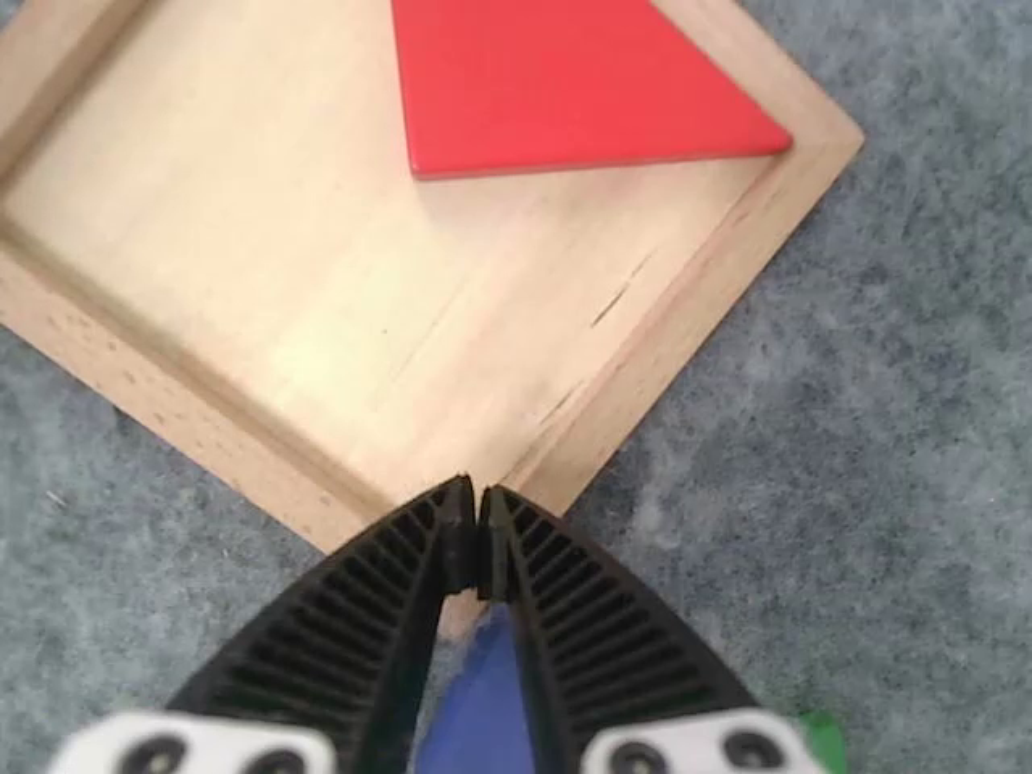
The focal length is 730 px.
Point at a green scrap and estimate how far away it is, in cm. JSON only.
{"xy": [823, 734], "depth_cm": 15.3}
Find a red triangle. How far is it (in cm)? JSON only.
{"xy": [565, 83], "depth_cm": 12.6}
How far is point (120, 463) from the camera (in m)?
0.133
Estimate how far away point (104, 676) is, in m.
0.138
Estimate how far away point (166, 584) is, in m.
0.137
